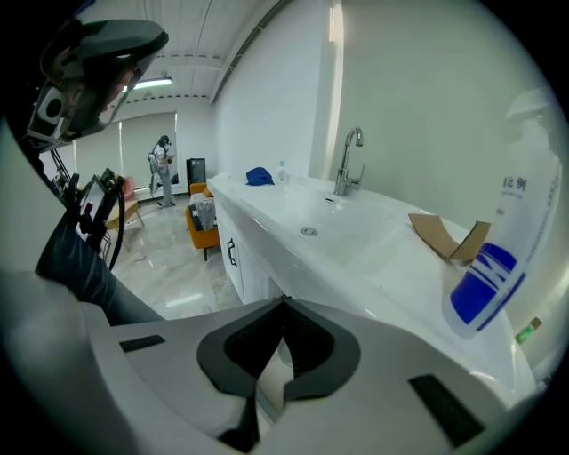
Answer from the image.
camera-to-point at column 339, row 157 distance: 0.714 meters
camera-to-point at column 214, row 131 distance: 2.736 meters
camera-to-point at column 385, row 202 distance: 0.411 meters
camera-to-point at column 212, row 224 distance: 1.049 meters
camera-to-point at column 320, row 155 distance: 0.719 meters
